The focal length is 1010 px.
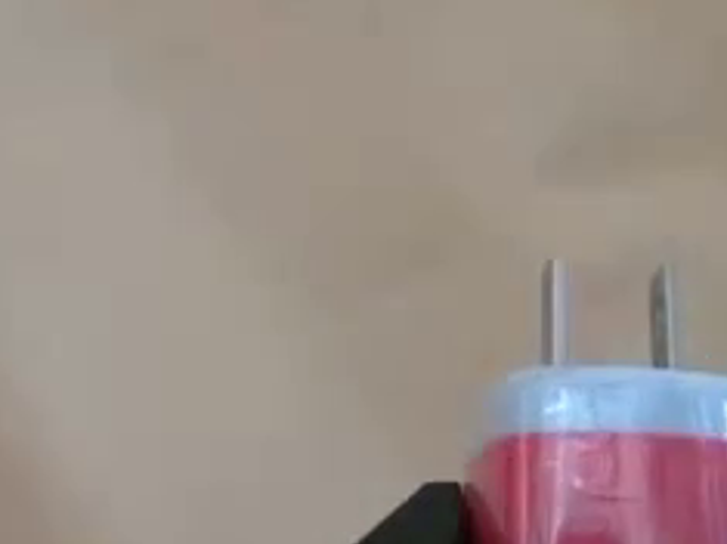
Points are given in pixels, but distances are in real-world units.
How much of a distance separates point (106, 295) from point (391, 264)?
51 mm

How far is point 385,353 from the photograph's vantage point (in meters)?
0.181

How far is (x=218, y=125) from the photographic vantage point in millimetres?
205

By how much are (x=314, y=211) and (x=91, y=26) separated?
0.063 m

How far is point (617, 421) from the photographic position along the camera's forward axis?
0.088 meters

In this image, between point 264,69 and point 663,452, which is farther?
point 264,69

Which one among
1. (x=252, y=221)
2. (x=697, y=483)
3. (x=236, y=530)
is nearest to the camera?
(x=697, y=483)

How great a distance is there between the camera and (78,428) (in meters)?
0.180

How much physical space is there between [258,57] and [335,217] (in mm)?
40

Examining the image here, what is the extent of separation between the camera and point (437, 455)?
17.2 cm

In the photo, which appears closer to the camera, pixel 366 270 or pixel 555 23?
pixel 366 270

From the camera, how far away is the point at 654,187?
0.192 m

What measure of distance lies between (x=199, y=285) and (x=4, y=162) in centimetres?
4.7

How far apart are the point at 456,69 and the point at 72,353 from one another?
9.2cm

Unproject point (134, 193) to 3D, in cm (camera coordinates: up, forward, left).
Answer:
(1.4, 20.0, 4.2)

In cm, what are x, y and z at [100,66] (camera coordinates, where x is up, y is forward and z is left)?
(4.0, 21.4, 5.1)

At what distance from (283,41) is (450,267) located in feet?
0.201

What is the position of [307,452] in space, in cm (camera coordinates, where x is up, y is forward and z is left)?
(-3.1, 17.4, 0.9)

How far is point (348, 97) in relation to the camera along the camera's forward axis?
0.206 m

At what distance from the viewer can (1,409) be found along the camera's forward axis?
0.183 metres

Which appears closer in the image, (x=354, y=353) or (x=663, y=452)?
(x=663, y=452)

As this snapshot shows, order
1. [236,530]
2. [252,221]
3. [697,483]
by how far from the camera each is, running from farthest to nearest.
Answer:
[252,221], [236,530], [697,483]

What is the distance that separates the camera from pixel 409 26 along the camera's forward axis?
0.213m
